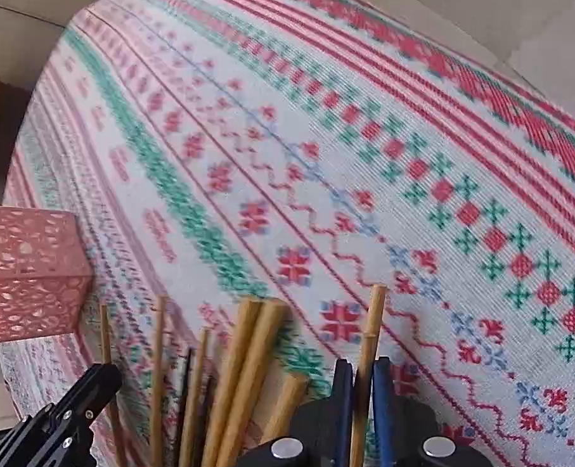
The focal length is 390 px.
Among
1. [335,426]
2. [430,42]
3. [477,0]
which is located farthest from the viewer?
[477,0]

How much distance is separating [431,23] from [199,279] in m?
0.403

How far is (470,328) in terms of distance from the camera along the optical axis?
10.7 centimetres

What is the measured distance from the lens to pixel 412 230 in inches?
4.80

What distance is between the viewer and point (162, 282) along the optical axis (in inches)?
7.89

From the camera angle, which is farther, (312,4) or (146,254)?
(146,254)

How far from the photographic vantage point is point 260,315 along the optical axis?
0.502 ft

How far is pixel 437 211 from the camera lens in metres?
0.117

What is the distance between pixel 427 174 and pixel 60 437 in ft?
0.666

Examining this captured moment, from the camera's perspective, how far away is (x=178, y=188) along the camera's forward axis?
198mm

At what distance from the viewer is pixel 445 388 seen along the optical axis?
11.0 centimetres

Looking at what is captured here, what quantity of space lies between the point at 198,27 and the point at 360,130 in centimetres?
14.1

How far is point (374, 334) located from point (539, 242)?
0.058 meters

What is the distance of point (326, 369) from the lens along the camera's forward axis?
5.45 inches

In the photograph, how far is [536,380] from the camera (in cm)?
9.2

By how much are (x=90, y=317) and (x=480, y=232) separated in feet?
0.863

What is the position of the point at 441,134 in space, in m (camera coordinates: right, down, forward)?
(0.049, -0.033, 0.118)

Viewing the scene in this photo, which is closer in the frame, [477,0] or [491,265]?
[491,265]

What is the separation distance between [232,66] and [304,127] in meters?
0.063

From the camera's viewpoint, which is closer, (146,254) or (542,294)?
(542,294)

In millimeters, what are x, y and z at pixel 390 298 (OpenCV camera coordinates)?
(34, 21, 125)

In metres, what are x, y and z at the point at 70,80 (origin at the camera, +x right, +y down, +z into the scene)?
(-0.231, -0.160, 0.338)

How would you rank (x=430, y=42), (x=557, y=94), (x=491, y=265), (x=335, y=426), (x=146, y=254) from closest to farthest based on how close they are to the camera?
(x=335, y=426) < (x=491, y=265) < (x=430, y=42) < (x=146, y=254) < (x=557, y=94)
